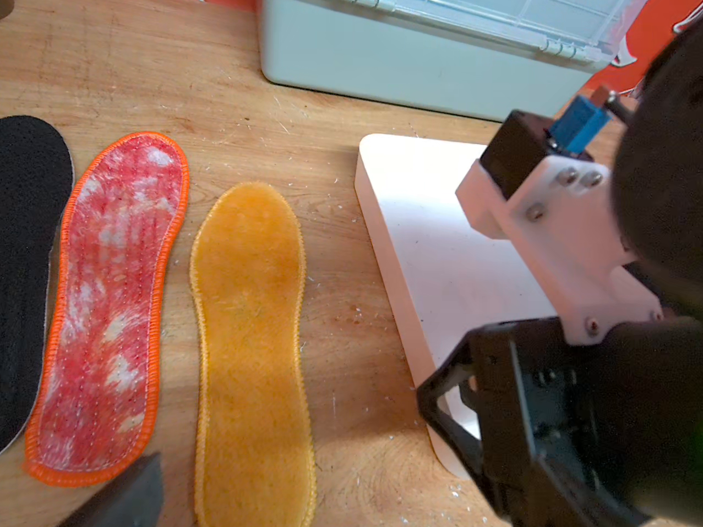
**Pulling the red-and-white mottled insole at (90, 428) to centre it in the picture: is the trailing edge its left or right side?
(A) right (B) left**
(B) left

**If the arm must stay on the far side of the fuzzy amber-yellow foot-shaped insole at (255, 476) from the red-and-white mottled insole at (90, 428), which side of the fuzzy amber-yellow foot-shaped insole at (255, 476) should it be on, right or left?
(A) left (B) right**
(B) right

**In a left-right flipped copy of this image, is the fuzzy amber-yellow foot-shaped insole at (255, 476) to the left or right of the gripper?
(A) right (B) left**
(A) right

